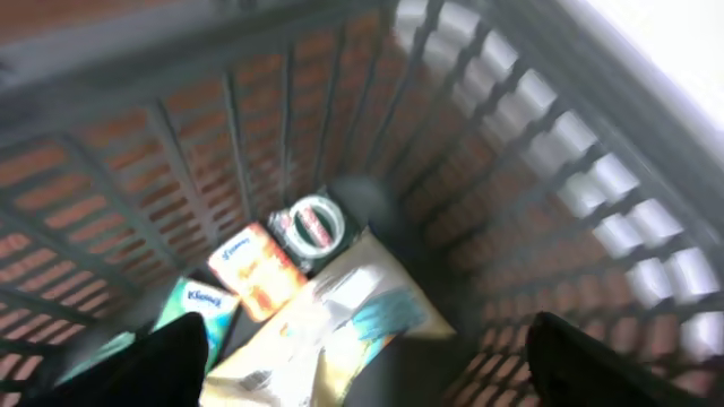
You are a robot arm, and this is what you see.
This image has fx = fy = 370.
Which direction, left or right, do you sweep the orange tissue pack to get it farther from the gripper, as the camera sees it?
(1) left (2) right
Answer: (1)
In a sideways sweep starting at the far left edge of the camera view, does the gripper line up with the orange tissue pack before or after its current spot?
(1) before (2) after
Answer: (1)
